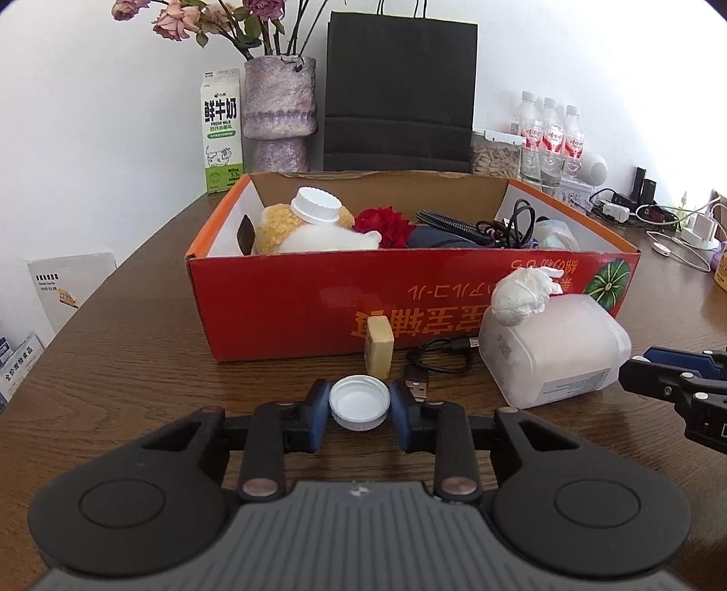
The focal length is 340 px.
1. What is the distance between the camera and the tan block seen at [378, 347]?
0.176 meters
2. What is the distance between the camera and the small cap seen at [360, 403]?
0.143 meters
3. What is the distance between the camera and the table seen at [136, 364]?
0.192 meters
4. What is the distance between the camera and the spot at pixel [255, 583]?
0.034 meters
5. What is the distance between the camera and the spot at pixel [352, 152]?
0.533 meters
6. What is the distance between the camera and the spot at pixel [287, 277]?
0.169 meters
